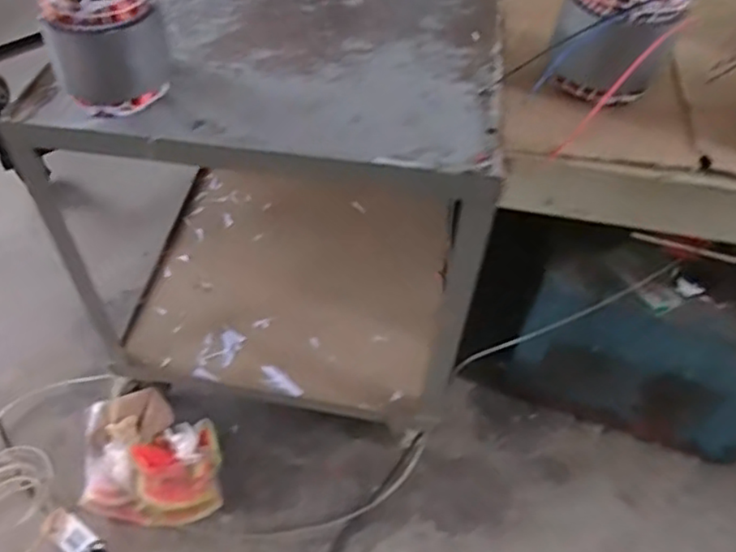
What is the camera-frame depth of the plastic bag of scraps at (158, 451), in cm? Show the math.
Edges: (85, 457), (221, 457)
True size across the line of sight ≈ 28.5 cm
Apparent size = 221 - 85 = 136 px
Focal length ≈ 650 px
Distance from the camera = focal length * true size / apparent size = 650 * 28.5 / 136 = 136.2 cm
